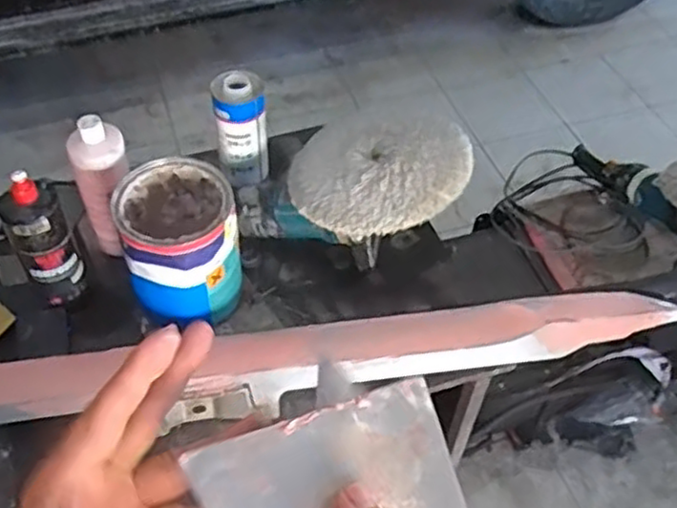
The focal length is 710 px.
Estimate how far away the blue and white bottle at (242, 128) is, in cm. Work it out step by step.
Edges: (234, 70), (250, 185)
Physical size ≈ 18.8 cm
Size in the image = √((250 − 234)² + (185 − 70)²) = 116 px
Depth = focal length × physical size / size in the image = 710 × 18.8 / 116 = 115.1 cm
